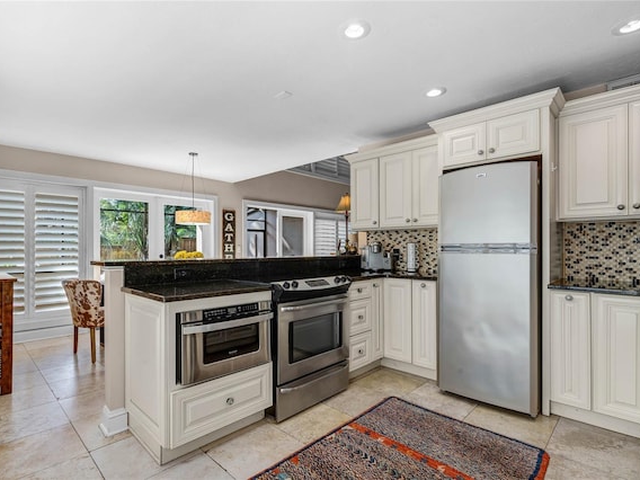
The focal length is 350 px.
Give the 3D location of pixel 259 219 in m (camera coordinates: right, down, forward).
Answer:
(-1.20, -0.41, 6.91)

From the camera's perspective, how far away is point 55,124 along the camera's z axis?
3.46 m

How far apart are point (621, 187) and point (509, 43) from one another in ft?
4.03

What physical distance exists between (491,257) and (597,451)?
126 centimetres

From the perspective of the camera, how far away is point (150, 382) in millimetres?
1999

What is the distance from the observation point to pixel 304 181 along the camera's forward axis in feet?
24.5

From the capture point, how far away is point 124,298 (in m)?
2.28

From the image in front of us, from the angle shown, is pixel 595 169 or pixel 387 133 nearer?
pixel 595 169

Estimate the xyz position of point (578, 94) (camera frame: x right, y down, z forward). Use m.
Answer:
(2.03, -1.15, 2.80)

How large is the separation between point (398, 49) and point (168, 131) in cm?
261

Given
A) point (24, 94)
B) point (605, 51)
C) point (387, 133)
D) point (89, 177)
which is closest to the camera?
point (605, 51)

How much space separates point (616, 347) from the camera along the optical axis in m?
2.24

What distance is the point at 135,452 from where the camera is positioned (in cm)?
199

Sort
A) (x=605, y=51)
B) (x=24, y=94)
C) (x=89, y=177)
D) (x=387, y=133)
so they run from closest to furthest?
(x=605, y=51)
(x=24, y=94)
(x=387, y=133)
(x=89, y=177)

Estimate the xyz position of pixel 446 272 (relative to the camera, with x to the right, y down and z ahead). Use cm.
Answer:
(100, 25, 280)

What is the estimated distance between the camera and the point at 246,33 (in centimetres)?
199

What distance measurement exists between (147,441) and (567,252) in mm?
3262

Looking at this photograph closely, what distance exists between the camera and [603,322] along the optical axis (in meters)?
2.29

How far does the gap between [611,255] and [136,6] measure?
11.3ft

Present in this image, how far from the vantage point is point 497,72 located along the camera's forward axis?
8.13ft

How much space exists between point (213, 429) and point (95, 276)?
12.0 feet

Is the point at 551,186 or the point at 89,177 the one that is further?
the point at 89,177

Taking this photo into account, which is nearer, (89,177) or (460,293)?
(460,293)
